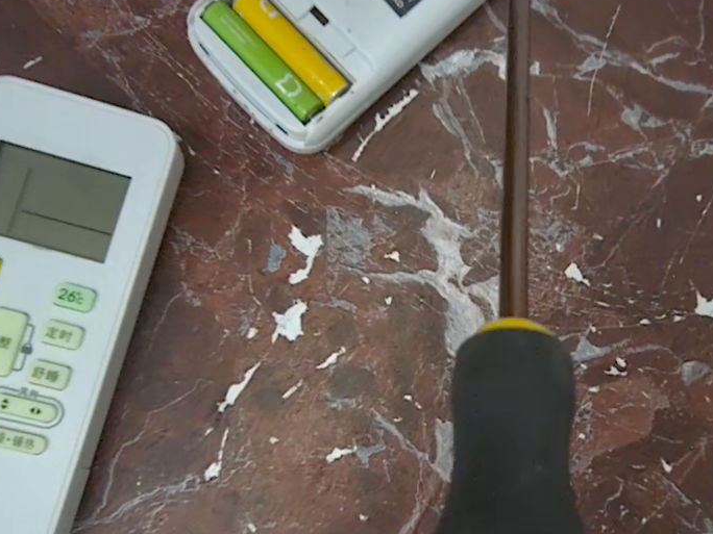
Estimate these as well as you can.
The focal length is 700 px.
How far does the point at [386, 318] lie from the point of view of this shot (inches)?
~9.0 inches
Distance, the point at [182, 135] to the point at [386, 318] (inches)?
~3.3 inches
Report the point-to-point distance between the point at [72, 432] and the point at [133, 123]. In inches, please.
~3.3 inches
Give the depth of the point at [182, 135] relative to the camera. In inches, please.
~9.6 inches
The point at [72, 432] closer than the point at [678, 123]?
Yes
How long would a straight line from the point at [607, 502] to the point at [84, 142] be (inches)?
~7.3 inches
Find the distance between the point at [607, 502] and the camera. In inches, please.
~8.3 inches
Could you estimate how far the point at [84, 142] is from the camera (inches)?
~8.8 inches
